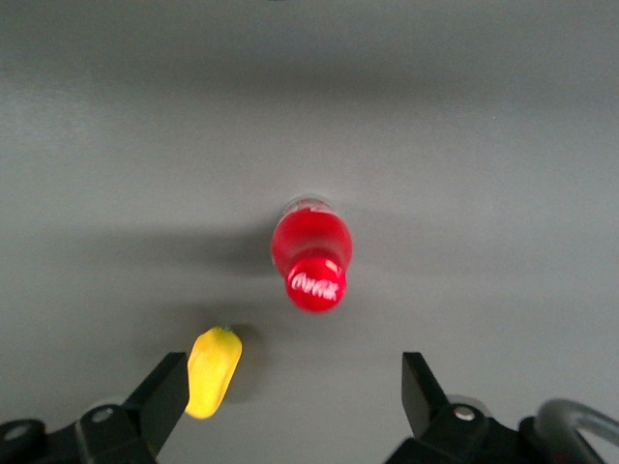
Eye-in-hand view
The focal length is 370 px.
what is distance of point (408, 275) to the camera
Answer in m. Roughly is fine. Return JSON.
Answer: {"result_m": 0.35}
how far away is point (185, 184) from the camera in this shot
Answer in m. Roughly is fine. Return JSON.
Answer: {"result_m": 0.32}
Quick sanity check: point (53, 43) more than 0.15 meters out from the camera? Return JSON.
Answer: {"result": true}
